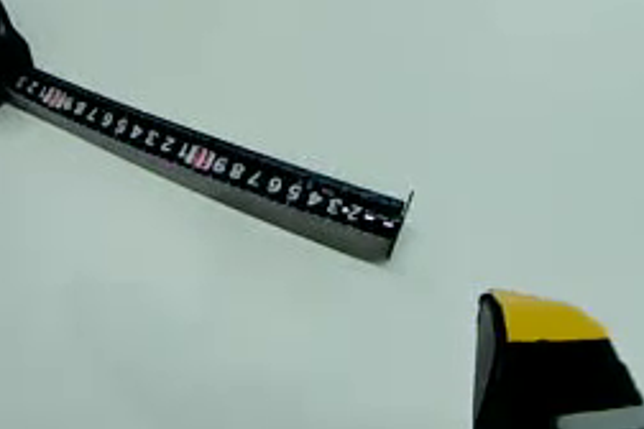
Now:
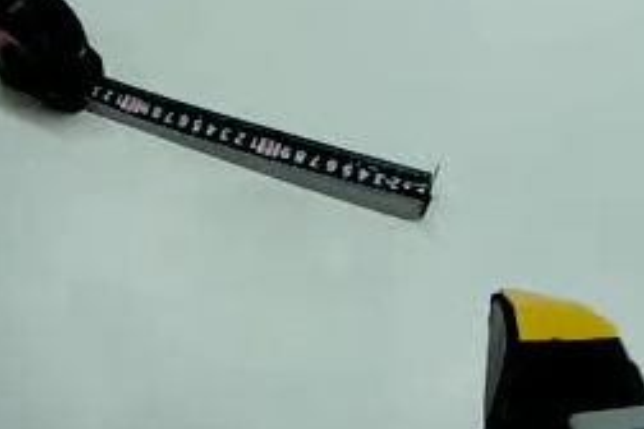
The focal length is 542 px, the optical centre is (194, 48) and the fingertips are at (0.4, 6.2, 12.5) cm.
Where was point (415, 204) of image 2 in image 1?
[380, 241]
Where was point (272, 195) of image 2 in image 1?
[210, 212]
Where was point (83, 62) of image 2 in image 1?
[2, 46]
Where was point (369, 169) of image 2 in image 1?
[322, 193]
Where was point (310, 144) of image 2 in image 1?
[251, 156]
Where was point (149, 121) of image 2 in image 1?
[71, 118]
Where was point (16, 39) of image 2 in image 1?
out of view
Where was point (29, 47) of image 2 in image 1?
out of view
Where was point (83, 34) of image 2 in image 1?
[4, 16]
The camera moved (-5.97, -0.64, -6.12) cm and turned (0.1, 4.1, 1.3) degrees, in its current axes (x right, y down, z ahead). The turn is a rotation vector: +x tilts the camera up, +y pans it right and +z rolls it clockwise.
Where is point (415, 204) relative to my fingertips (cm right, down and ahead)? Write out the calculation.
Match in image 1: (380, 241)
Lens distortion: too large to triangulate
Depth by eye ≈ 28.2 cm
Right of the camera ≈ 12.6 cm
Down from the camera ≈ 8.9 cm
From the fingertips = (right, down, depth) - fingertips = (12.6, 8.9, 28.2) - (0.4, 6.2, 12.5) = (12.2, 2.7, 15.7) cm
Would the fingertips close on that exact spot? no
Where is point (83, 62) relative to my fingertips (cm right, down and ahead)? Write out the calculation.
Match in image 1: (2, 46)
Lens distortion: small
Without the rotation = (2, 46) rotated by (-0.1, -4.1, -1.3) degrees = (-43, 52)
Disparity in x = -43 - 83 = -126 px
Pixels from centre = -43 - 194 = -237 px
Depth = (focal length × move right - pixels from centre × move ahead) / disparity = (542 × (-5.97) - (-237) × (-6.12)) / (-126) = (-3235.74 - 1450.44) / (-126) = -4686.18 / (-126) = 37.2 cm
Right of the camera ≈ -7.8 cm
Down from the camera ≈ 1.0 cm
From the fingertips = (right, down, depth) - fingertips = (-7.8, 1.0, 37.2) - (0.4, 6.2, 12.5) = (-8.2, -5.2, 24.7) cm
Would the fingertips close on that exact spot? no
